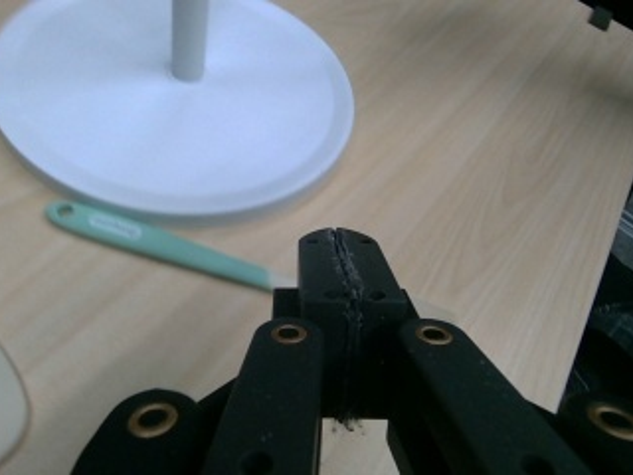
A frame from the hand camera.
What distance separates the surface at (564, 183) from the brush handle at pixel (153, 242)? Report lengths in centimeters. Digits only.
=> 27.7
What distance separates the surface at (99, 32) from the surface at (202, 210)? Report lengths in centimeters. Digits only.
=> 14.5
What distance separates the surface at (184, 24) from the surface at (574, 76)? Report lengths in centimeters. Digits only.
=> 34.6
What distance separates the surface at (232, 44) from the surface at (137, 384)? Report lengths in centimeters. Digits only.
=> 21.8
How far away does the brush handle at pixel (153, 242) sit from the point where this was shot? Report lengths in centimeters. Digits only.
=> 19.6
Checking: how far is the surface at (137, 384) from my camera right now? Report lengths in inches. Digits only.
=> 6.6
